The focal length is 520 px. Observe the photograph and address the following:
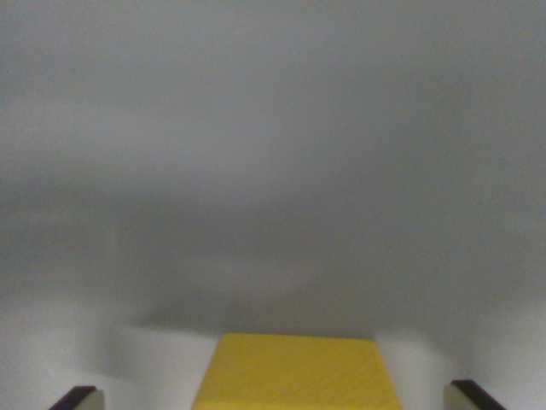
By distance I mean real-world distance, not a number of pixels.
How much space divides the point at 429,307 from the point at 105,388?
0.308 ft

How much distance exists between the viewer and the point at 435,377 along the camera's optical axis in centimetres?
14.7

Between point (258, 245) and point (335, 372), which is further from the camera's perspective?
point (258, 245)

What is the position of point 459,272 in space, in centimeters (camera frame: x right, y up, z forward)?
(5.0, -1.7, 14.4)

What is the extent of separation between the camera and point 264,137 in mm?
140

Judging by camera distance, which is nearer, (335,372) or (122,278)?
(335,372)

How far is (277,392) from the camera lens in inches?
4.43

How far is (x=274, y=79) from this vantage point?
0.139 m

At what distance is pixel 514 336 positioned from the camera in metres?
0.145

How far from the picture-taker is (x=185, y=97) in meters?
0.140

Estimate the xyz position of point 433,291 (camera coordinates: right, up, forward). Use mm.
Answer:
(43, -22, 144)

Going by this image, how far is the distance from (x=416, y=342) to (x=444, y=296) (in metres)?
0.015

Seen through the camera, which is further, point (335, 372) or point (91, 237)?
point (91, 237)

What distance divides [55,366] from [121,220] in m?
0.046

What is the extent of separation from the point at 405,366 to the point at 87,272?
0.092 m

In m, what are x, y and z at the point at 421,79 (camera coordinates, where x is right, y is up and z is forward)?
(0.038, 0.034, 0.138)

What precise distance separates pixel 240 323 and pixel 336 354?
0.029 m

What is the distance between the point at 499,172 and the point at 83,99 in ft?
0.369

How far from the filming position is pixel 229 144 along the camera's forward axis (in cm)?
14.1

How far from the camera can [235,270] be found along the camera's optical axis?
14.5 centimetres

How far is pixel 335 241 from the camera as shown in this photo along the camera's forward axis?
14.3cm
